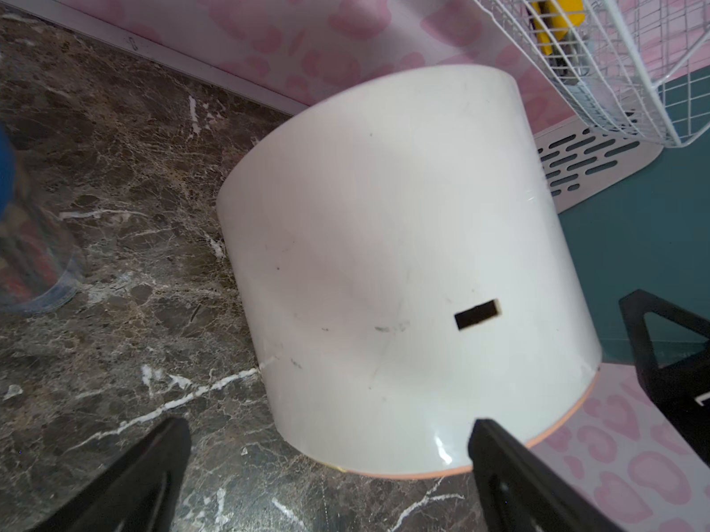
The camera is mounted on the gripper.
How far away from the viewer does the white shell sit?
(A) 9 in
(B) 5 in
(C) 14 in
B
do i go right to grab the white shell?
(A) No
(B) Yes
B
